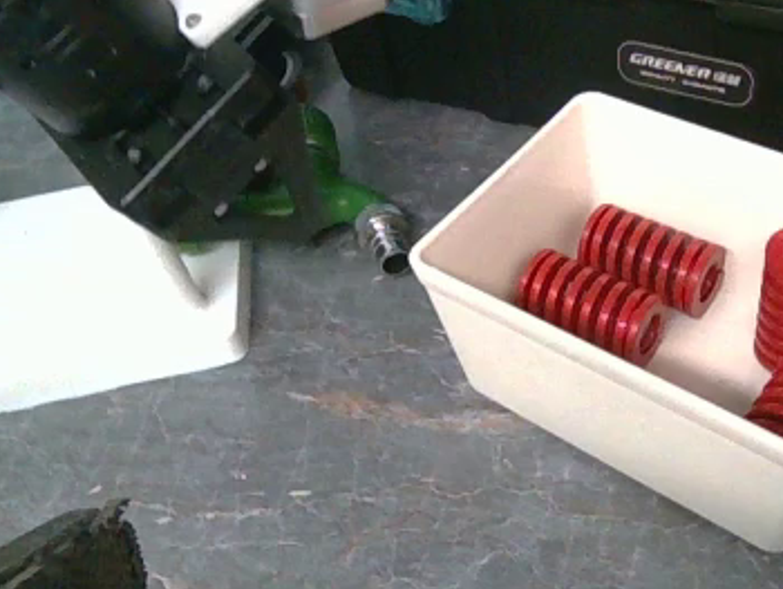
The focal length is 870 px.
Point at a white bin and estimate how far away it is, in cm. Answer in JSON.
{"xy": [665, 422], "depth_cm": 24.7}
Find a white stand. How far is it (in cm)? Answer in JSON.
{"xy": [27, 303], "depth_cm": 36.5}
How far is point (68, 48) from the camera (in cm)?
25.0
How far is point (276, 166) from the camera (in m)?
0.317
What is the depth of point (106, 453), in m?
0.325
